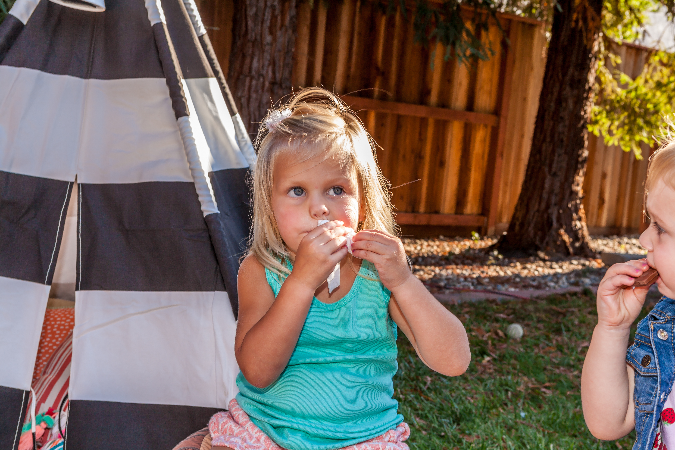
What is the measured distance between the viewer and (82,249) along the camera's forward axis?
1.90m

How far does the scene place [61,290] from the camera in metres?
3.00

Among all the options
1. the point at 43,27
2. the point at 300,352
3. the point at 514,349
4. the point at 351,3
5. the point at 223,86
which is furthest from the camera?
the point at 351,3

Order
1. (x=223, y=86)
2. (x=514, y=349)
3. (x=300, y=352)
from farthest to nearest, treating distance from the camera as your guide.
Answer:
(x=514, y=349)
(x=223, y=86)
(x=300, y=352)

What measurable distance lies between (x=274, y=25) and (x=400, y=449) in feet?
9.22

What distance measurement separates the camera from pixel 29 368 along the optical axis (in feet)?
5.83

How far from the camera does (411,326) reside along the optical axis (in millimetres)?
1384

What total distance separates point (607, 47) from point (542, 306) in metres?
3.51

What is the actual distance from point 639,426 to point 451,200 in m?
5.81

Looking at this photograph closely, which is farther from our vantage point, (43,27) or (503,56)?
(503,56)

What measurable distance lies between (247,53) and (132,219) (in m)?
1.88

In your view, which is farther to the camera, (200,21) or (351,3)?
(351,3)

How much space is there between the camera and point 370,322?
57.6 inches

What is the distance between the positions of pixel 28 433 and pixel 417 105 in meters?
5.30

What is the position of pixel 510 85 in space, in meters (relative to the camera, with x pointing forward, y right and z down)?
(7.03, 2.16, -1.75)

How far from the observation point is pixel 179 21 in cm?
214

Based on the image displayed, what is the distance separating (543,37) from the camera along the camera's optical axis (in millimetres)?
7180

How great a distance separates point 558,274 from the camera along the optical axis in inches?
209

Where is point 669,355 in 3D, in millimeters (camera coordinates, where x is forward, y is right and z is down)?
(1273, 752, 296)

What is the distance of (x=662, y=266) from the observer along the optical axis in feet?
3.81

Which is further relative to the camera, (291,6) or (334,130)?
(291,6)

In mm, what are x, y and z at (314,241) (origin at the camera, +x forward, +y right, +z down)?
(1285, -52, 38)

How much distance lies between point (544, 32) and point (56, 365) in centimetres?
531
